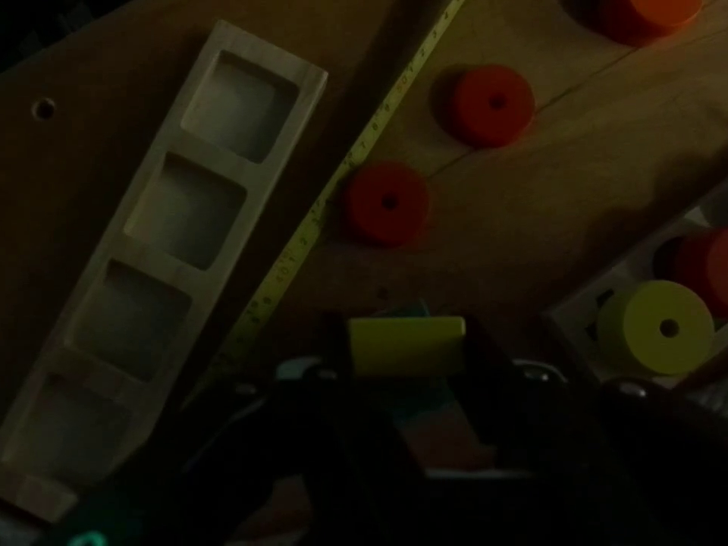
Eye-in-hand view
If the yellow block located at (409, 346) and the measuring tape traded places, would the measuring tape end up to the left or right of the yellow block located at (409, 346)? right
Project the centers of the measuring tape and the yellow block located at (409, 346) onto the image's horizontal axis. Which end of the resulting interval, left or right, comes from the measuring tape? left
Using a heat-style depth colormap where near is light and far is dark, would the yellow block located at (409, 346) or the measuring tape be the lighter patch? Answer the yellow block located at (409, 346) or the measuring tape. the yellow block
